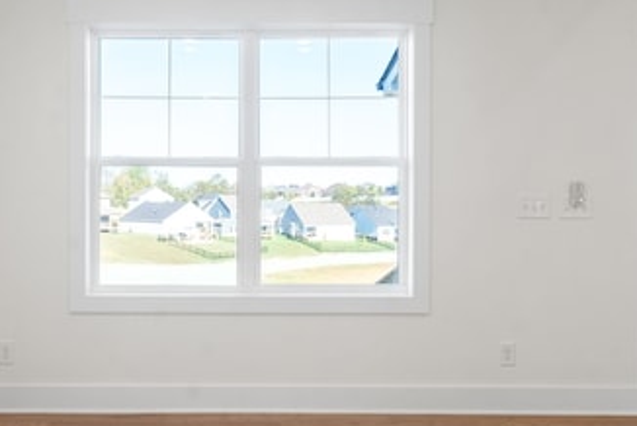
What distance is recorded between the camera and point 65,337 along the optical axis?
3622 mm

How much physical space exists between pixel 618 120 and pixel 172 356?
9.36 feet

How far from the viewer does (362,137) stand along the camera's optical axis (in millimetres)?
3914

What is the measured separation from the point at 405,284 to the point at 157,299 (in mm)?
1446

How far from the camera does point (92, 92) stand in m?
3.69

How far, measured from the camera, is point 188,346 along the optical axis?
371 cm

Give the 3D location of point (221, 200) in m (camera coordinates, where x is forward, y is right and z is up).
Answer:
(3.86, -0.58, 0.08)

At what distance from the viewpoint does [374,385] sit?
380cm

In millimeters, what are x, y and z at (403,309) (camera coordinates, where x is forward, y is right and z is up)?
(3811, 469, -546)

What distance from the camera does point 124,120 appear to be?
12.4 feet

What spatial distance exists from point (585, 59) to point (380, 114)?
1.17 m

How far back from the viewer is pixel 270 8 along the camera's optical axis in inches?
145

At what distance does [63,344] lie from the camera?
11.9ft

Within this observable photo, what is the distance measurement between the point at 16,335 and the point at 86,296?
1.50ft

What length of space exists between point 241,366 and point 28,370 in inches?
47.8

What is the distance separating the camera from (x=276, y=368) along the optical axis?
376 cm

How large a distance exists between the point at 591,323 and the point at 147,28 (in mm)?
3042

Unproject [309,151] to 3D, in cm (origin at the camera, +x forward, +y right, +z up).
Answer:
(388, -6, 37)
